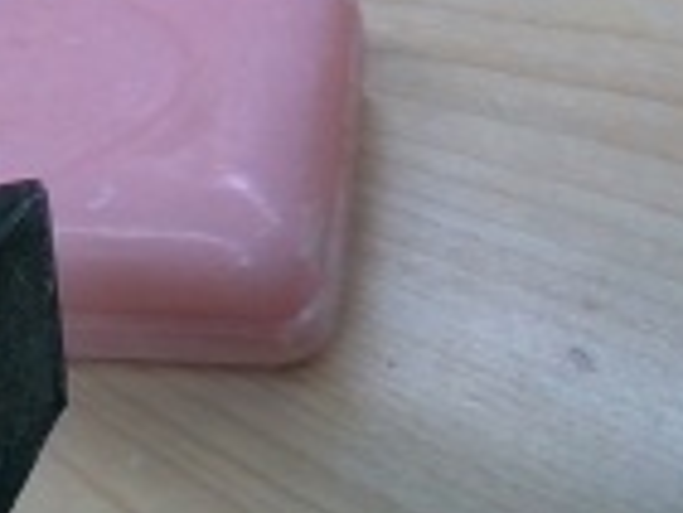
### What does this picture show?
It shows a close-up of a shiny pink object with rounded corners, which looks like a bar of soap, lying on a pale wooden surface.

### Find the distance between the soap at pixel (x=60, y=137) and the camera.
Roughly 12.5 cm

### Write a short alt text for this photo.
A glossy pink, soap-like block rests on light wood grain.

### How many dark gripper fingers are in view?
One dark gripper finger is in view.

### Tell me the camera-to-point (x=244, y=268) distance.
Roughly 11.8 cm

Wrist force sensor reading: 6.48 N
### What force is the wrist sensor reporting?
The wrist sensor is reporting 6.48 N.

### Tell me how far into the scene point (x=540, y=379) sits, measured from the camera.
Roughly 13.2 cm

